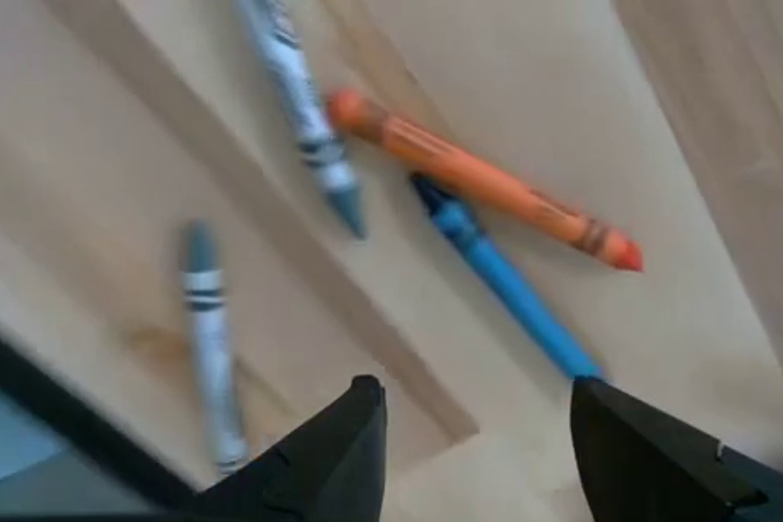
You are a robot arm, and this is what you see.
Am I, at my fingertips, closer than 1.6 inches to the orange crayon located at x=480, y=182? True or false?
false
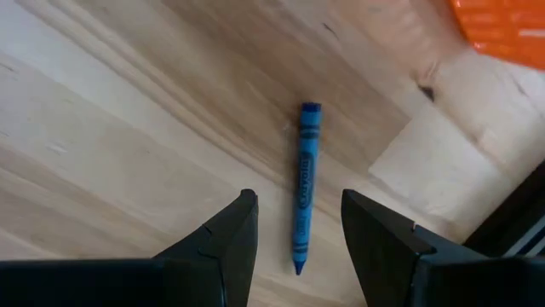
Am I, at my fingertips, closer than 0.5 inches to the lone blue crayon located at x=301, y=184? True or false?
false
